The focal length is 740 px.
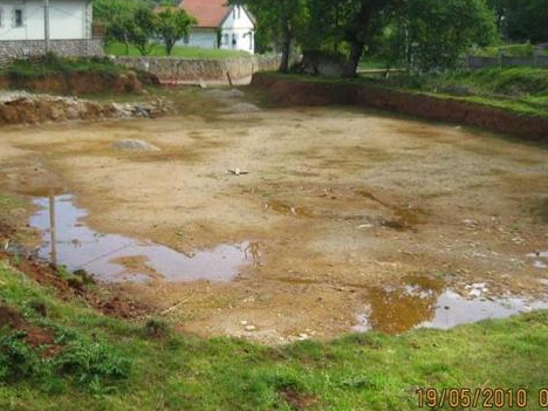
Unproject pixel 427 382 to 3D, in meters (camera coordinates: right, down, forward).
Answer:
(1.41, 1.62, 6.81)

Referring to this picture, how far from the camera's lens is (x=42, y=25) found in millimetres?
40443

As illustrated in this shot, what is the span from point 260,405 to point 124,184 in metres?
13.9

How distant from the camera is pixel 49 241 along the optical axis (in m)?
14.2

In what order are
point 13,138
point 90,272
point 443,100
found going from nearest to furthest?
point 90,272
point 13,138
point 443,100

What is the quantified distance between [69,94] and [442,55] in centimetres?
1895

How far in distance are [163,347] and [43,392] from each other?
4.82ft

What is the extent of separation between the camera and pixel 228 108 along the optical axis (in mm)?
37784

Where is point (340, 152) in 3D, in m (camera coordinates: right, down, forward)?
(2.26, -1.80, 25.09)

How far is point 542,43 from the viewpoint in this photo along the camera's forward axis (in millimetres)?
43101

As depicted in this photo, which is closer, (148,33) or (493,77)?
(493,77)

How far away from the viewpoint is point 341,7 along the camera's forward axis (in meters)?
39.0

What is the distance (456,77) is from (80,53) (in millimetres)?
21218

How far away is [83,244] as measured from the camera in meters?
14.1

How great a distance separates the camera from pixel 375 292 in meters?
11.7

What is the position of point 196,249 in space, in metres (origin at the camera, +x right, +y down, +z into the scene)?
(-1.46, 0.83, 13.83)

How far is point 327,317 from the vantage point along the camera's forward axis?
1054cm

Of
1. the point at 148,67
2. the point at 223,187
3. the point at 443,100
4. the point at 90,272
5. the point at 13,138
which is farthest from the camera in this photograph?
the point at 148,67

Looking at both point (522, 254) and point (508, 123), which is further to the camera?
point (508, 123)

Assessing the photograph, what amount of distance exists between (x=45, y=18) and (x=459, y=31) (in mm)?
20795

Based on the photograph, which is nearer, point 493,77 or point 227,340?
point 227,340

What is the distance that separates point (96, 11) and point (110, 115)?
2383 centimetres

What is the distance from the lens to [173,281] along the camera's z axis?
12061 mm
